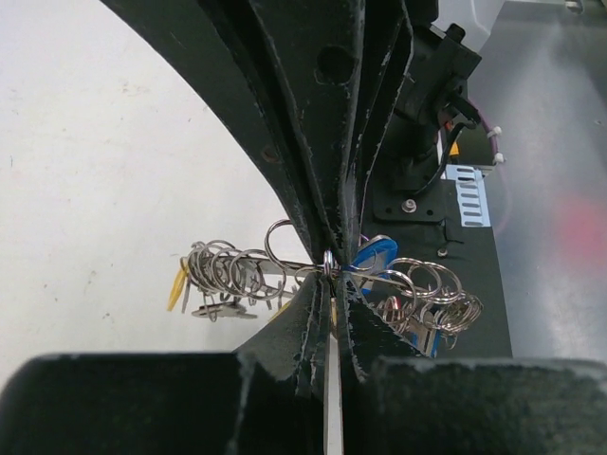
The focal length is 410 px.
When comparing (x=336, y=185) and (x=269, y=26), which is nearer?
(x=269, y=26)

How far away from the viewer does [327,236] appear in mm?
134

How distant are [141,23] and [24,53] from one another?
0.507 meters

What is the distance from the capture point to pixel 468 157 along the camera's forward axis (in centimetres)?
42.3

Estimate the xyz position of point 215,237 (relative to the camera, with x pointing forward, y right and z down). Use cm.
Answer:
(38.4, -7.9, 0.9)

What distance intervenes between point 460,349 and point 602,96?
1.211 feet

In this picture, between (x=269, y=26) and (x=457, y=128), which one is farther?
(x=457, y=128)

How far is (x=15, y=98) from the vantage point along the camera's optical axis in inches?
17.99

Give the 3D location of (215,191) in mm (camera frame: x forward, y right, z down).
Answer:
(406, -83, -34)

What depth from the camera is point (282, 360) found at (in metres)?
0.072

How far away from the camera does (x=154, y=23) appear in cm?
8.7

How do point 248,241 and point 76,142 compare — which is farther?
point 76,142

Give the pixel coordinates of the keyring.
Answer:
(245,270)

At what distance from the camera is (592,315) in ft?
1.133

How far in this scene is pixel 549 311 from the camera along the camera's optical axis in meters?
0.347

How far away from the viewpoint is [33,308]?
35.8 centimetres

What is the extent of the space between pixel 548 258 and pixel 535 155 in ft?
0.397

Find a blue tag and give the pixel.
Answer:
[375, 255]

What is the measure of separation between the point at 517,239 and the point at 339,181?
332 mm
